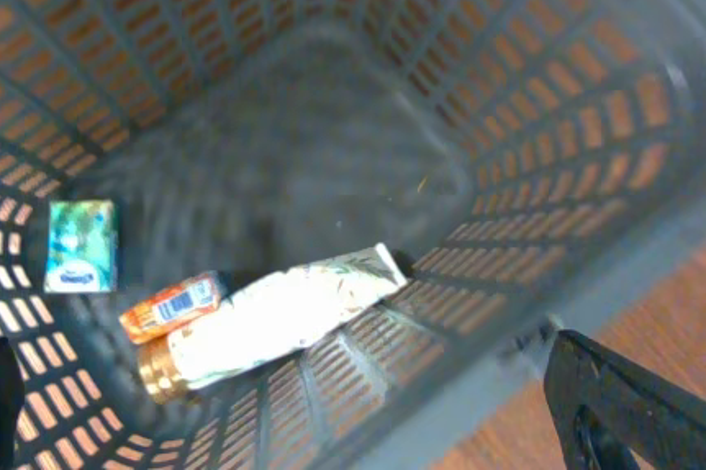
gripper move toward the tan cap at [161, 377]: left by 4 in, down by 9 in, forward by 8 in
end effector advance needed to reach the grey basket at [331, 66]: 16 in
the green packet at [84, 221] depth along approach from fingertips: 12 in
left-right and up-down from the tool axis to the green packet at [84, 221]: left by 6 in, down by 6 in
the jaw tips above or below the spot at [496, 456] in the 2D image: above
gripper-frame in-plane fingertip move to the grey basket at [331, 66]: right by 2 in, down by 2 in
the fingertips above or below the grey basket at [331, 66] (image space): below
